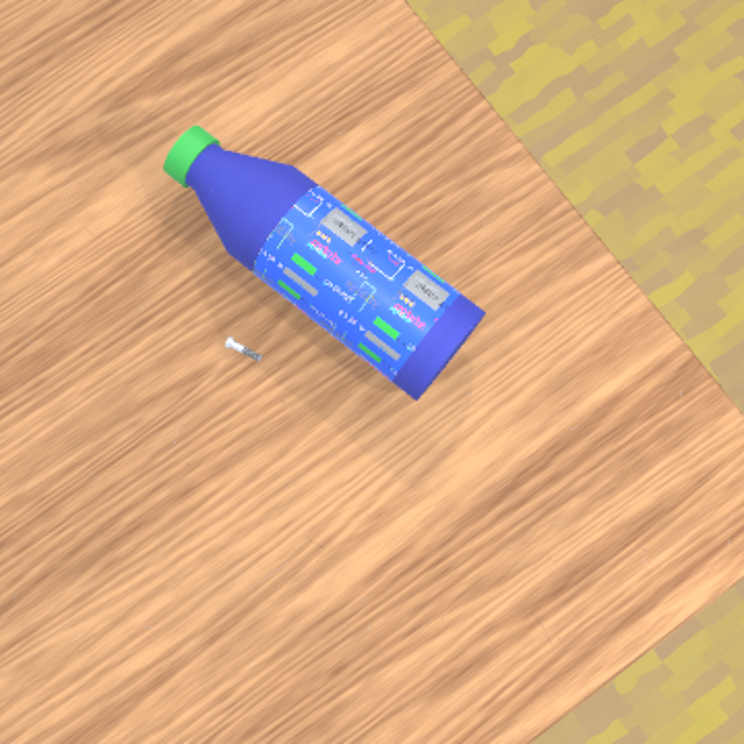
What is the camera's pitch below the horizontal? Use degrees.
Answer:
77 degrees
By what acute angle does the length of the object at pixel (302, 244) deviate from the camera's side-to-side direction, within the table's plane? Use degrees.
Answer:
38 degrees
